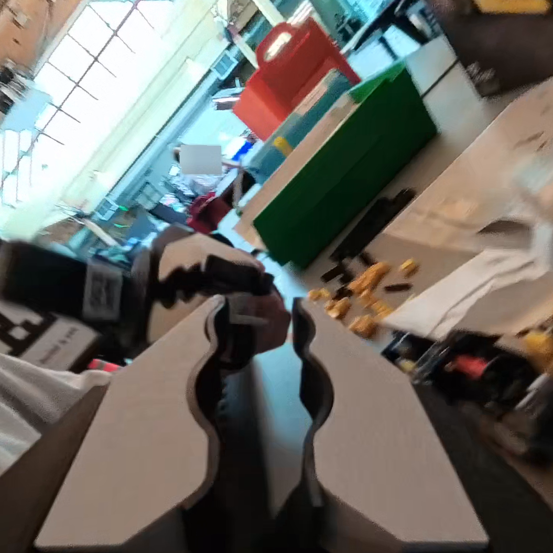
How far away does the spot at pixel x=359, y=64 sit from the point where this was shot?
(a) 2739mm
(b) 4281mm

b

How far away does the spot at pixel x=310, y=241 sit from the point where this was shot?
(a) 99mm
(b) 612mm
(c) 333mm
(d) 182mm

b

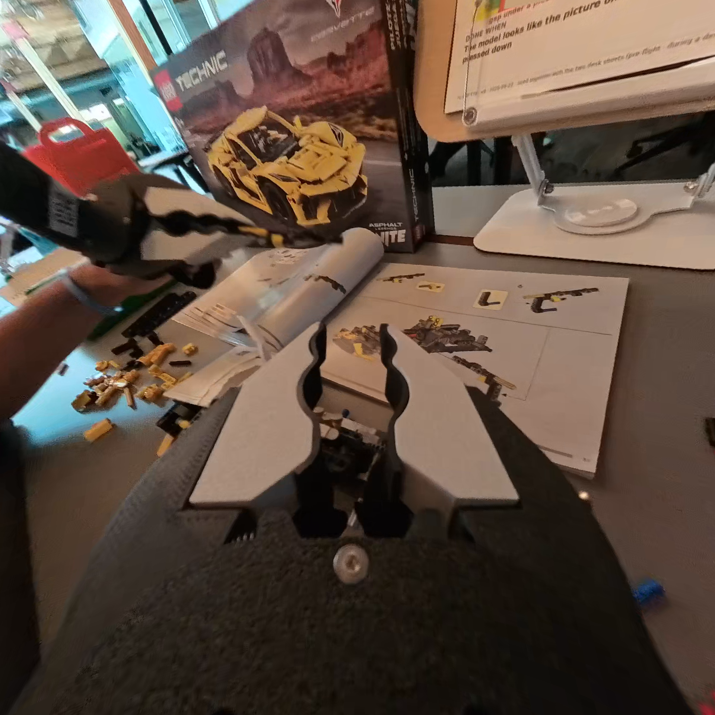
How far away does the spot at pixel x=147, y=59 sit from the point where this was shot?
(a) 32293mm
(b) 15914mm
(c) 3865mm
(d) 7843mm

c

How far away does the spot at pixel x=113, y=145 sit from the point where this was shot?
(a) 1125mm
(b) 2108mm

a

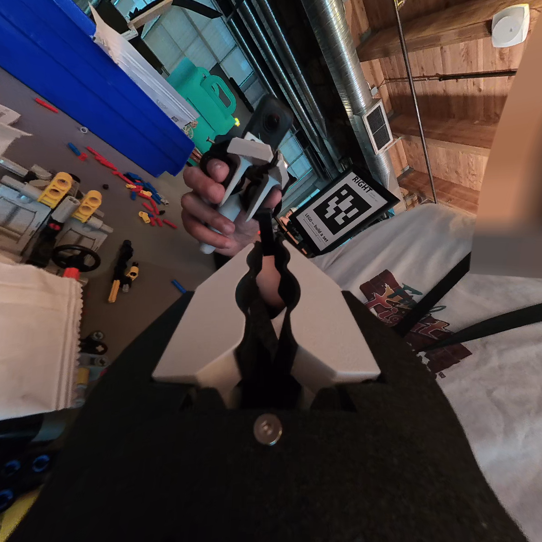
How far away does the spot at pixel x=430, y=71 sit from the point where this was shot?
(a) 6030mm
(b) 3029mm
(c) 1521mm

b

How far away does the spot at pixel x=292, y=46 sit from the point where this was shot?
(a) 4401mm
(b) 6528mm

a

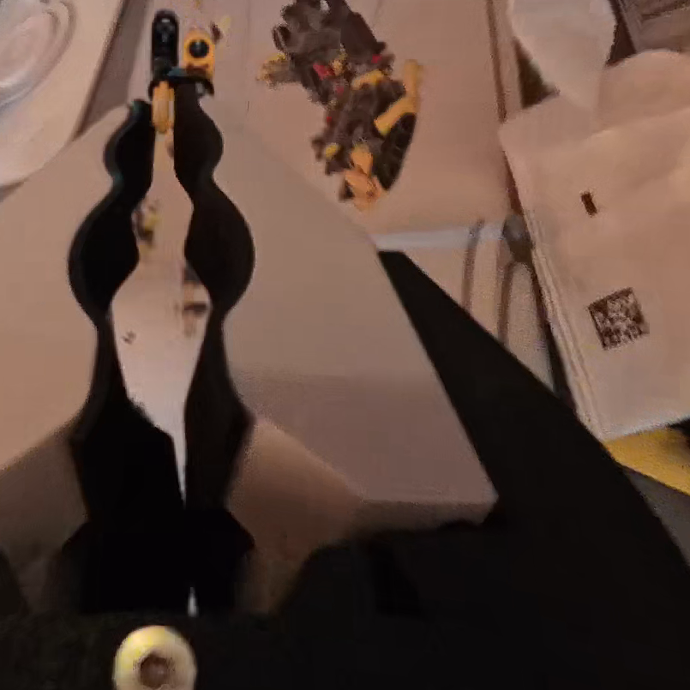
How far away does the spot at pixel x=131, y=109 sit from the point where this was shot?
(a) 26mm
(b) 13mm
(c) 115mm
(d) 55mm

c

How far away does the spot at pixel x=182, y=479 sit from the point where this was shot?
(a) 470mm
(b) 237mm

b

